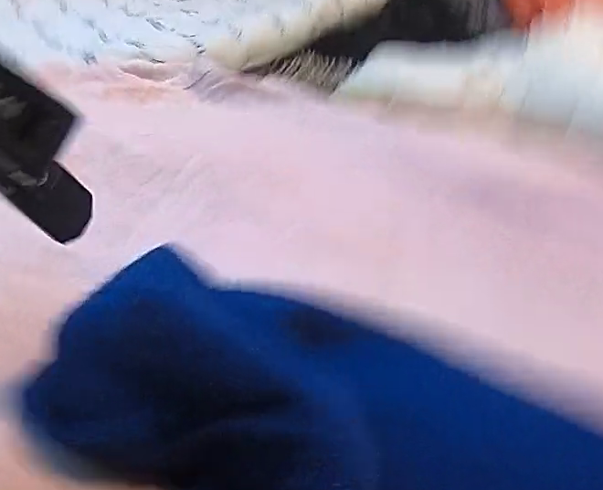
the sheet at [449, 221] rearward offset from point [269, 243] - 4 inches
measured distance point [102, 92] to the sheet at [449, 221] - 13 inches
more distant: point [515, 443] or point [278, 72] - point [278, 72]
